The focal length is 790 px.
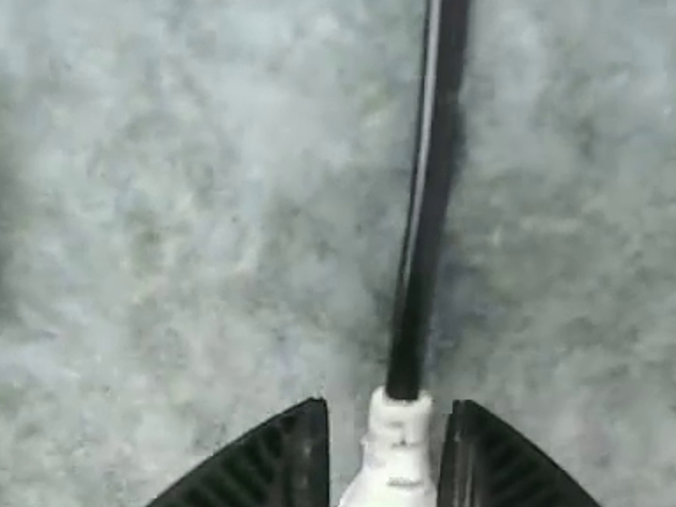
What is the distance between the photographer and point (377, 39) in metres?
0.104

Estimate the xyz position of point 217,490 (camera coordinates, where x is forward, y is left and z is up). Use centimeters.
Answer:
(10.4, 1.6, -3.1)

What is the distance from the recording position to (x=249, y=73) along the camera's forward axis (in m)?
0.108

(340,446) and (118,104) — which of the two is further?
(340,446)

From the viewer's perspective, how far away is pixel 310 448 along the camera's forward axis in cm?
11.2

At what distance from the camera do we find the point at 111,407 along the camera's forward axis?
0.135 metres

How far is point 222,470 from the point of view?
106mm

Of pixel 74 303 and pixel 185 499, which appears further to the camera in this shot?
pixel 74 303

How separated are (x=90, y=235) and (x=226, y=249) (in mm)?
20

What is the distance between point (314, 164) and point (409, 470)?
4.8cm

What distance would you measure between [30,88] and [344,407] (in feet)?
0.216

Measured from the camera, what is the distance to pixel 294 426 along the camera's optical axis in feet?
0.378

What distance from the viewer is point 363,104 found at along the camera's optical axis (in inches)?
4.25

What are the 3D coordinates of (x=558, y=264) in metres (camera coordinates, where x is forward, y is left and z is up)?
(0.115, -0.032, -0.002)

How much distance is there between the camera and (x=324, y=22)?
0.341 feet

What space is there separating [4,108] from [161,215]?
2.5cm

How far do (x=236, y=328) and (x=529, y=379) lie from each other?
4.7 centimetres

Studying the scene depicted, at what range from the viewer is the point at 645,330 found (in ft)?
0.386

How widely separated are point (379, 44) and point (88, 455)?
8.6 cm

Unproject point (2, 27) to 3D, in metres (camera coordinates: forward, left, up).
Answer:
(0.109, 0.043, 0.029)
